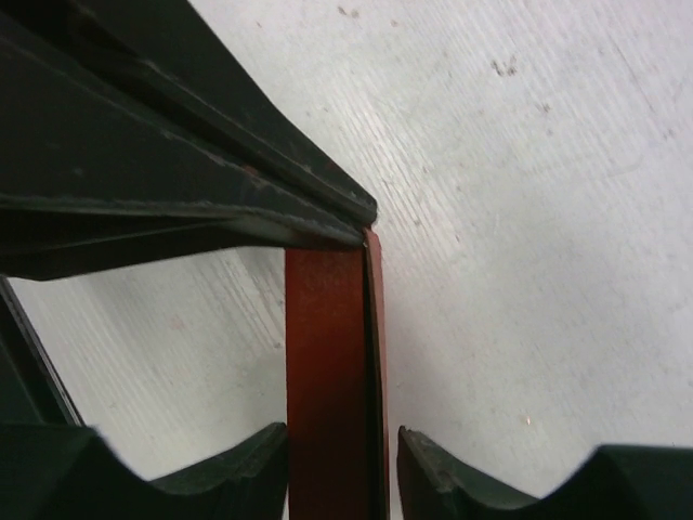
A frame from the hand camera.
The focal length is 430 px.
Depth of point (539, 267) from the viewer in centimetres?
19.4 cm
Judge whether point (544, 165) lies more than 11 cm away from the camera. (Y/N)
Y
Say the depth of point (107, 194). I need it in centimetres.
5.3 cm
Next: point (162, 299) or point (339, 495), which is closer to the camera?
point (339, 495)
